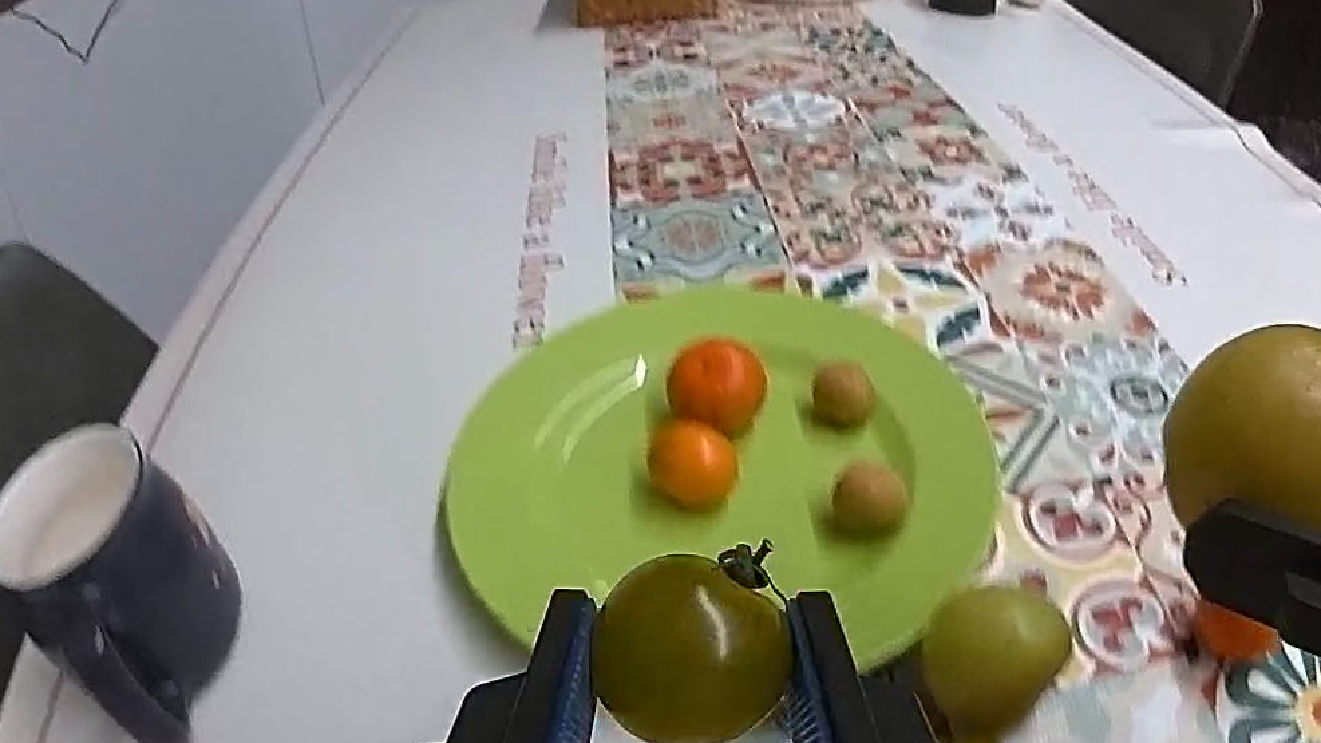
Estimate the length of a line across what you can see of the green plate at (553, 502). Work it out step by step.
Physical size: about 21.7 cm
Opposite edges: (453, 452), (997, 494)
Size in pixels = sqrt((997 - 453)^2 + (494 - 452)^2) = 546 px
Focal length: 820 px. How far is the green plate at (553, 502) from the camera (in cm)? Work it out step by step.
Distance from the camera = focal length * physical size / size in pixels = 820 * 21.7 / 546 = 32.6 cm
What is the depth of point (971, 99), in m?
0.634
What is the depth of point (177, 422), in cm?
38.9
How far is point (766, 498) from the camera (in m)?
0.321
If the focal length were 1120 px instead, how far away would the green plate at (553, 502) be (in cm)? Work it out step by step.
Distance from the camera = focal length * physical size / size in pixels = 1120 * 21.7 / 546 = 44.5 cm
